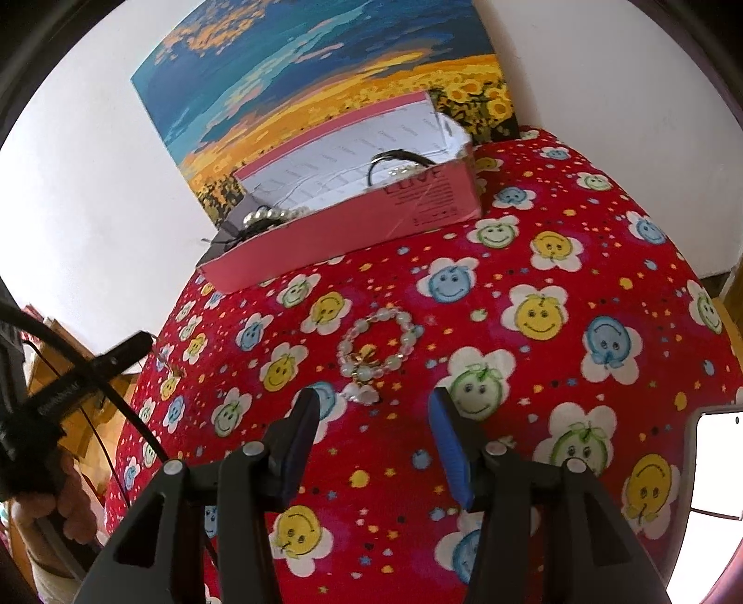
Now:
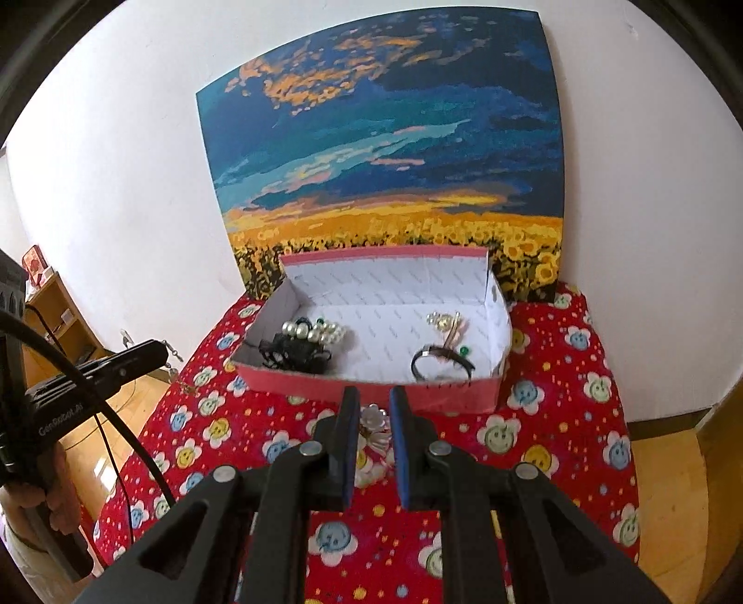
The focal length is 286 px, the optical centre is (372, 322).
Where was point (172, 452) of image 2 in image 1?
[158, 390]
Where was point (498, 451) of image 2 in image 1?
[498, 244]
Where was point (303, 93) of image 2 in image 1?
[222, 35]
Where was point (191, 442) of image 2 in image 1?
[172, 372]
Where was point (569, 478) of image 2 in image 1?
[601, 256]
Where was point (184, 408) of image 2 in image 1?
[167, 346]
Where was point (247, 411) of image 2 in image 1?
[222, 315]
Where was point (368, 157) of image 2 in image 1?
[292, 59]
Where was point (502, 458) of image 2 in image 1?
[508, 251]
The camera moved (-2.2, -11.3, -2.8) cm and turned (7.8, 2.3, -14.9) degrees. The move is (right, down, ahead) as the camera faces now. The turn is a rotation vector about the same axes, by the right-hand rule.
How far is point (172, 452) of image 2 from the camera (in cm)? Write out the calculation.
Match in image 1: (158, 390)
Lens distortion: too large to triangulate
Estimated depth ~ 25.2 cm
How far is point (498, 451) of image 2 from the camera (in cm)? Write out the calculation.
Match in image 1: (498, 244)
Lens distortion: too large to triangulate
Estimated depth ~ 20.4 cm
